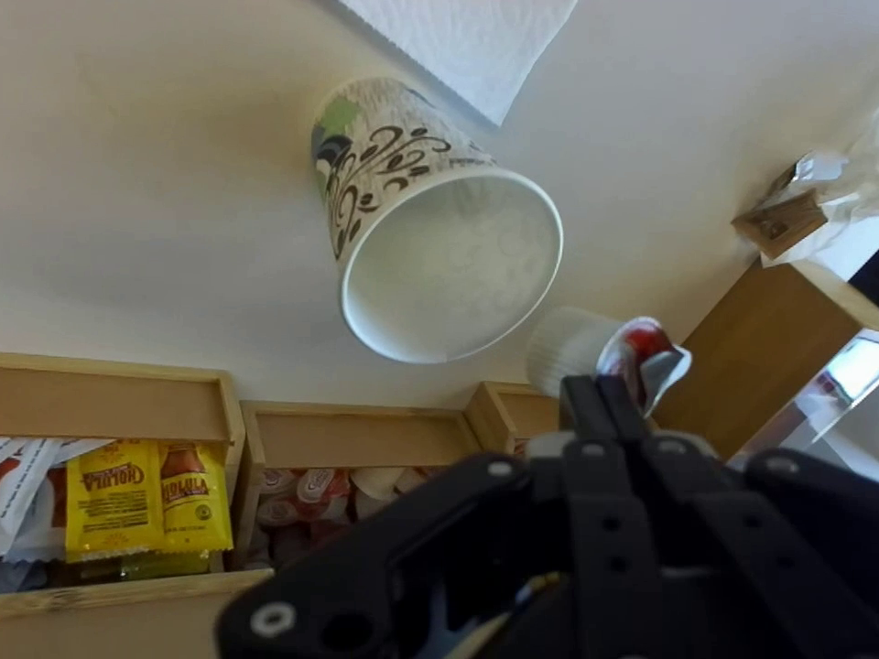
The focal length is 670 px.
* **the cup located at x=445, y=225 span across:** 7.9 cm
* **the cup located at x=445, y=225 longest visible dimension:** 11.8 cm
